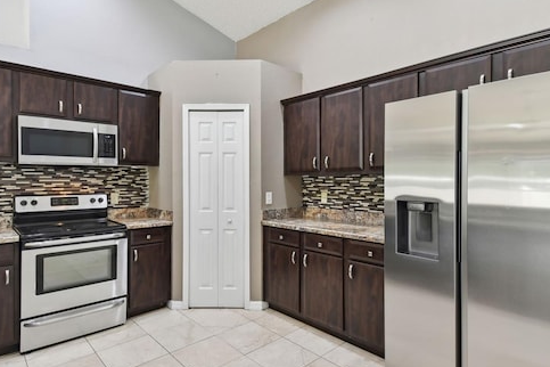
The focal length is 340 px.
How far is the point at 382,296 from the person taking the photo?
2.61m

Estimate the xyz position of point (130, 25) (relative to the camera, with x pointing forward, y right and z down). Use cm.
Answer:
(388, -169, -185)

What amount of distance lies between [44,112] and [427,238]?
10.7ft

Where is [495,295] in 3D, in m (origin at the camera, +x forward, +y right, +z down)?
(1.74, 1.11, 0.56)

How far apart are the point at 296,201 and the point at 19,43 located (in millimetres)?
3247

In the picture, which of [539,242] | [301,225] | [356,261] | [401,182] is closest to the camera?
[539,242]

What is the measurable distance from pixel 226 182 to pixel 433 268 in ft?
7.32

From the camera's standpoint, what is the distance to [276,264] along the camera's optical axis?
354cm

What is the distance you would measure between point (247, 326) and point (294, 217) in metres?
1.29

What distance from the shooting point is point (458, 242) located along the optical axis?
1.91 m

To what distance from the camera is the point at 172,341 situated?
289 centimetres

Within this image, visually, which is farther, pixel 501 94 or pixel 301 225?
pixel 301 225

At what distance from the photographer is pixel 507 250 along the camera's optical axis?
5.60 ft

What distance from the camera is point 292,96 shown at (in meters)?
3.92

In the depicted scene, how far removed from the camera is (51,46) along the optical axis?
335cm

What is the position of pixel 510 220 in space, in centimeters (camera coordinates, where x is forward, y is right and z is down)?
(169, 115, 18)

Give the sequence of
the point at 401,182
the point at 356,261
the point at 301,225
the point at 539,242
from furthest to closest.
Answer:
1. the point at 301,225
2. the point at 356,261
3. the point at 401,182
4. the point at 539,242

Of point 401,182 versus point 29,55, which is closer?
point 401,182

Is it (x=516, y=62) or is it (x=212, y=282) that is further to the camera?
(x=212, y=282)

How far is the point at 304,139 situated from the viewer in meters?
3.59

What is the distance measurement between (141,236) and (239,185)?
111cm

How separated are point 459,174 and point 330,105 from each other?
1.67 metres

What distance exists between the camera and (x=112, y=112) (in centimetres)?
340
